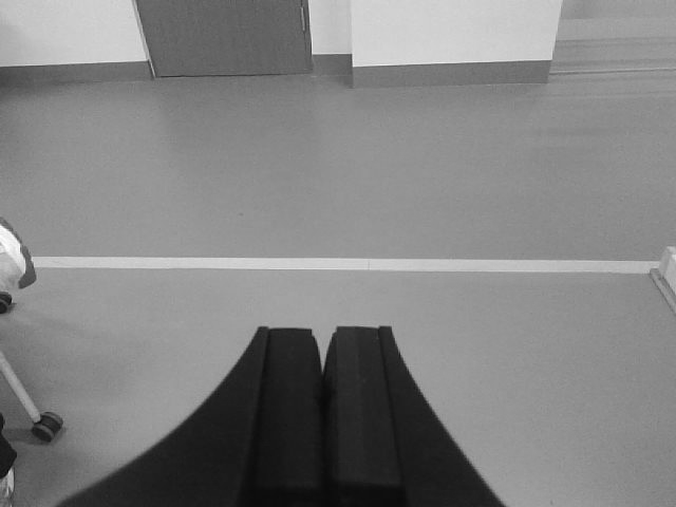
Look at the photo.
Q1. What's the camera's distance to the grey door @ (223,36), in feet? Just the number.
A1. 9.6

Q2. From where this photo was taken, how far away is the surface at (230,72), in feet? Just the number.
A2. 10.0

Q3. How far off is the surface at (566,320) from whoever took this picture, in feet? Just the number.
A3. 4.3

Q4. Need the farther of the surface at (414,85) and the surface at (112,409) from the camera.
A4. surface at (414,85)

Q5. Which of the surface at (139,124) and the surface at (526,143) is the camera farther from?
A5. surface at (139,124)

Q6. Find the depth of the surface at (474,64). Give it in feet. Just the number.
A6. 8.5

